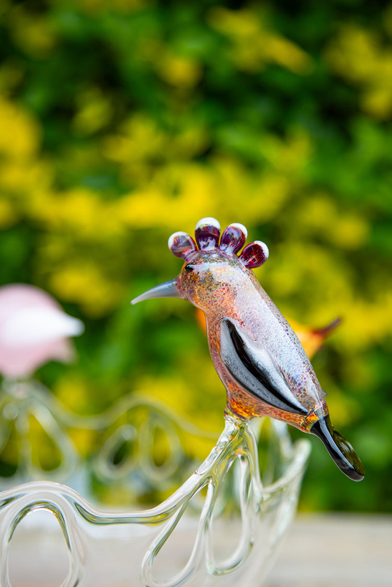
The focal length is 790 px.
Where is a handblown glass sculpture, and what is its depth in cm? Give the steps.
Location: (250, 335)
Edges: (185, 233), (354, 480)
Span in pixels = √((354 − 185)² + (480 − 233)²) = 299 px
Real span ≈ 8.0 cm
Distance from the camera = focal length × real span ÷ span in pixels = 790 × 8.0 ÷ 299 = 21.1 cm
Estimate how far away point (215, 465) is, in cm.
21.2
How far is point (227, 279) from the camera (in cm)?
21.5
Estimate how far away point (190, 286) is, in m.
0.220
